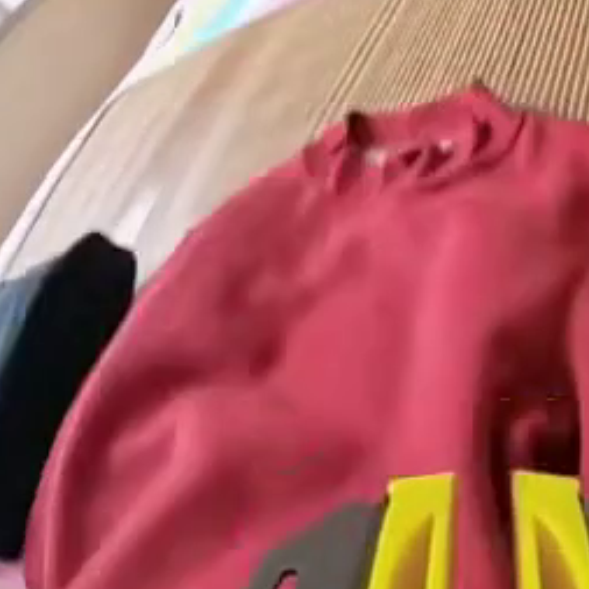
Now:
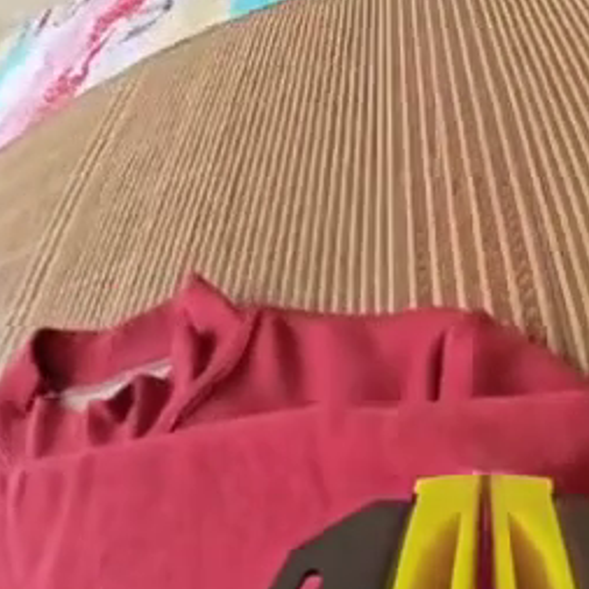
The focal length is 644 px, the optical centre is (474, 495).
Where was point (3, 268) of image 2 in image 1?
[298, 99]
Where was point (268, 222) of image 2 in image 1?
[546, 86]
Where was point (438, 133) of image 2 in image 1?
out of view
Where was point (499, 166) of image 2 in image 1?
out of view
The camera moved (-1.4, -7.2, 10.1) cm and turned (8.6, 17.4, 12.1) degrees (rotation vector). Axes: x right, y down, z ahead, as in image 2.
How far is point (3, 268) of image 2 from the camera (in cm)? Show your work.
Same point in image 1: (298, 99)
Lens distortion: too large to triangulate
Depth by eye ≈ 55.0 cm
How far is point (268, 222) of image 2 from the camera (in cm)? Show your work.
Same point in image 1: (546, 86)
Lens distortion: too large to triangulate
Depth by eye ≈ 44.1 cm
